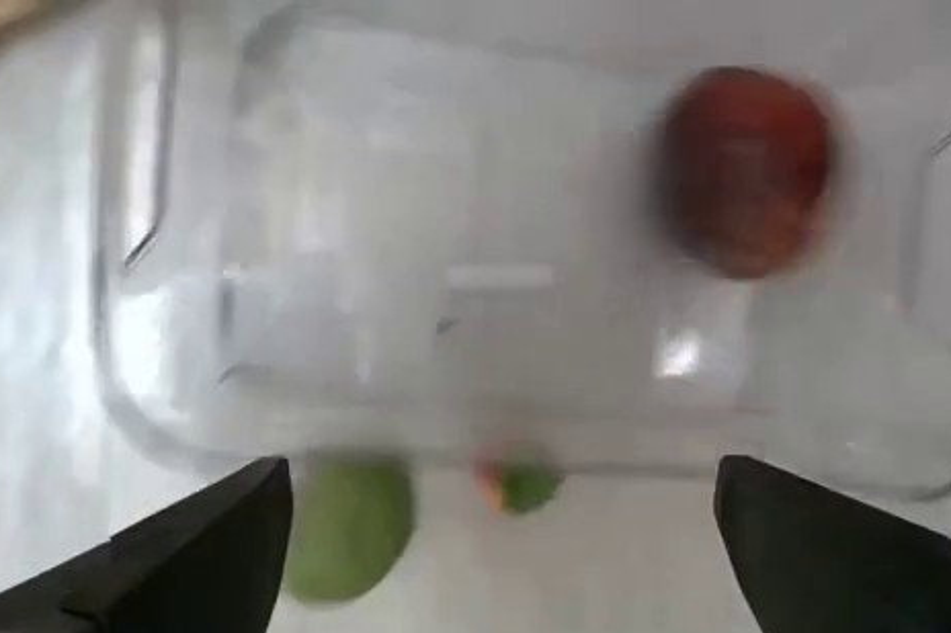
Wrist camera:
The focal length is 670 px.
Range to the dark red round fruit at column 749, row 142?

240mm

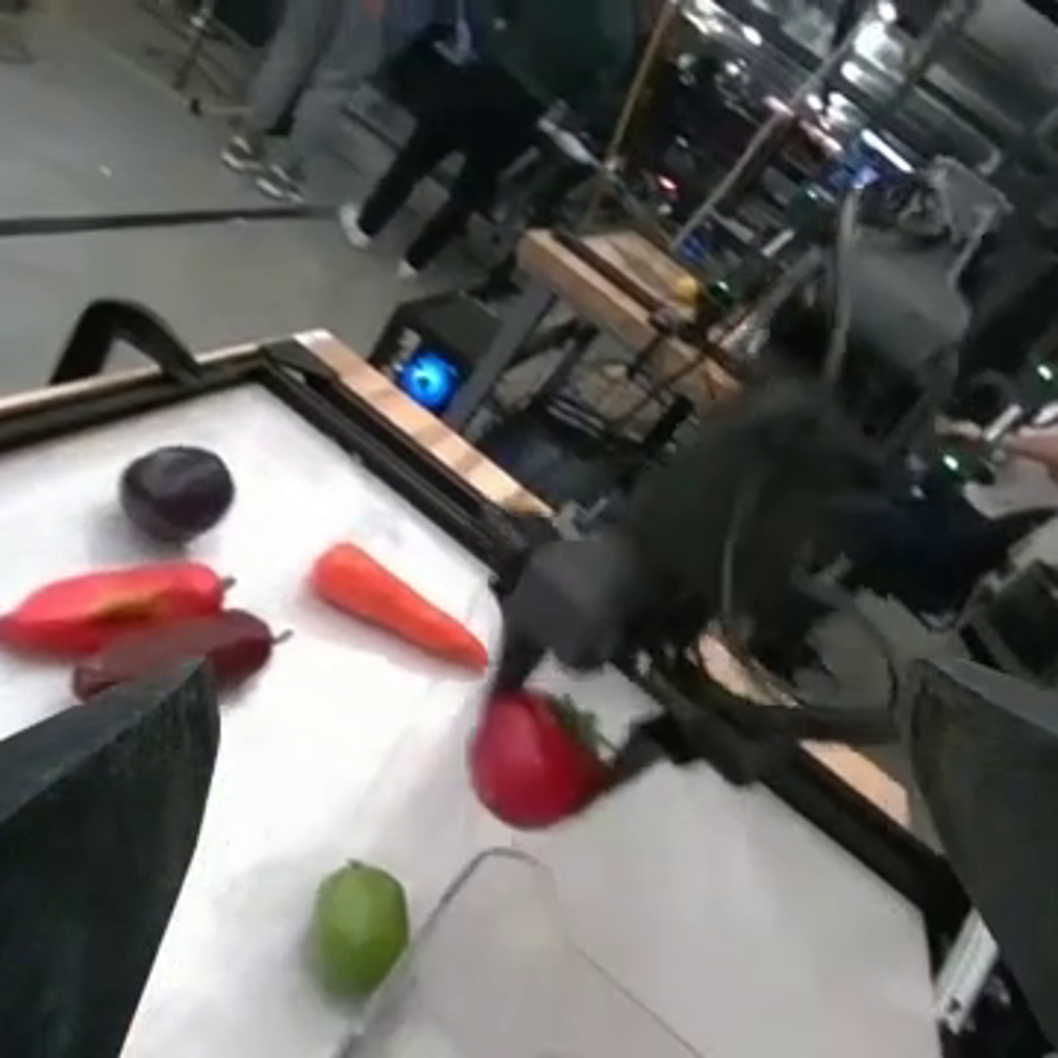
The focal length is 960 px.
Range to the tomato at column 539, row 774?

423mm

